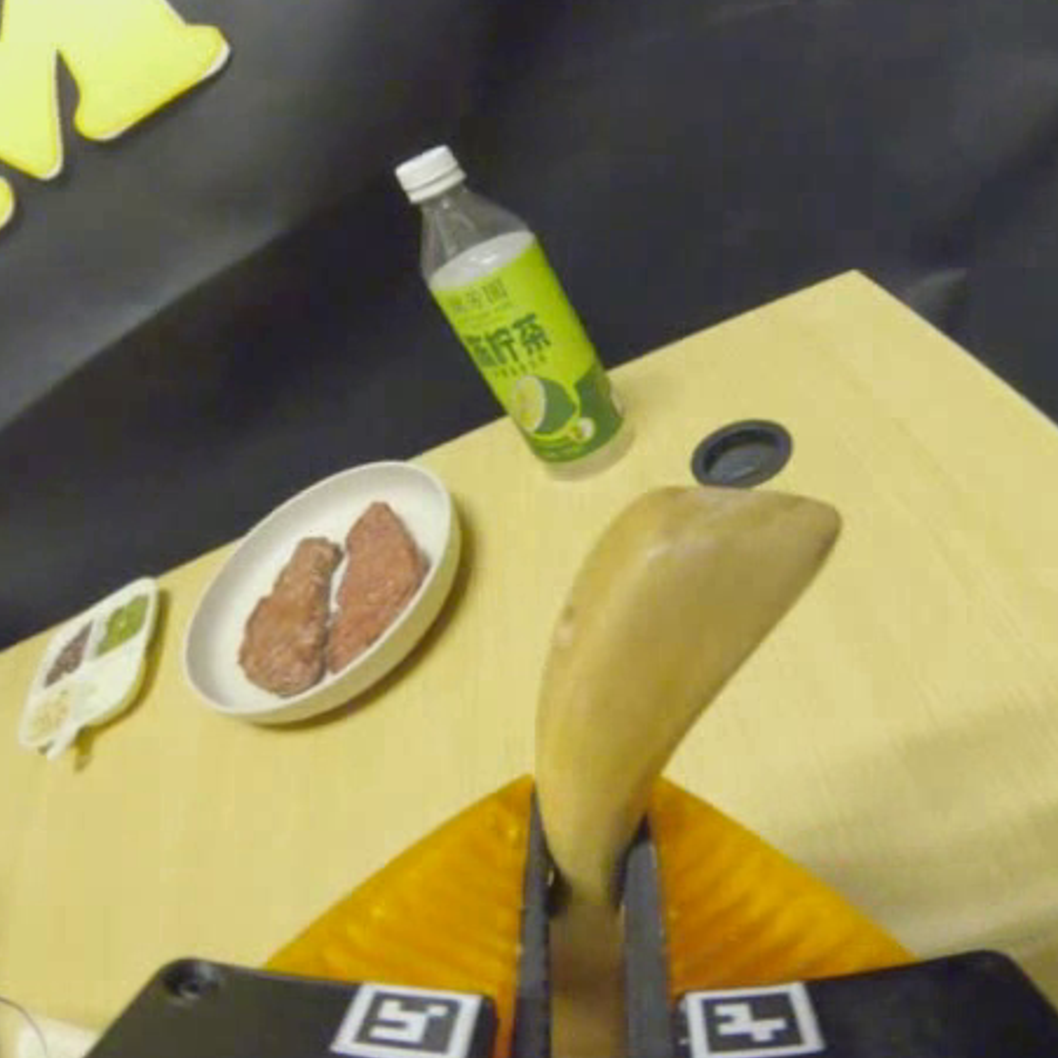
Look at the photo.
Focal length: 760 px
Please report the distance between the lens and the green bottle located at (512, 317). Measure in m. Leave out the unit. 0.373
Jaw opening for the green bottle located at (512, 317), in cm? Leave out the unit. 6.4
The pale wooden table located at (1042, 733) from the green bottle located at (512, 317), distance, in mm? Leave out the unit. 316
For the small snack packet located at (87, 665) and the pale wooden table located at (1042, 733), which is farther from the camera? small snack packet
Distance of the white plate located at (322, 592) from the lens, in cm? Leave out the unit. 43.8
